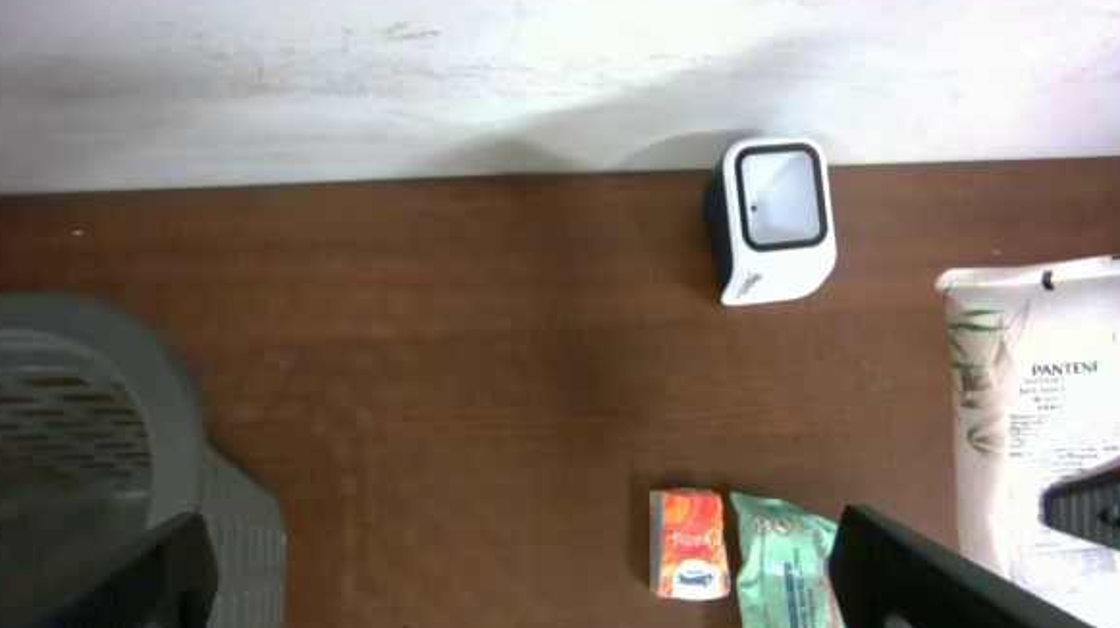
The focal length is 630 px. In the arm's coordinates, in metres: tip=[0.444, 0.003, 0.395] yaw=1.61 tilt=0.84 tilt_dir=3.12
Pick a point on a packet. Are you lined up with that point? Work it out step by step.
Packet: pixel (789, 609)
Where the gripper would land if lowered vertically: (491, 565)
Error right in the image: about 0.214 m
Error up in the image: about -0.029 m
Image right, in the arm's axes = (cos(yaw), sin(yaw)) = (cos(1.61), sin(1.61)) = (-0.039, 0.999)
Image up, in the arm's axes = (-sin(yaw), cos(yaw)) = (-0.999, -0.039)
Move = error right * image right + error up * image up = 0.214 * (-0.039, 0.999) + (-0.029) * (-0.999, -0.039) = (0.021, 0.215) m
Goal = tip + move = (0.444, 0.003) + (0.021, 0.215) = (0.465, 0.218) m
Distance to move = sqrt(0.021^2 + 0.215^2) = 0.216 m
Lined up (within 0.02 m)? 0.216 >= 0.02, so no
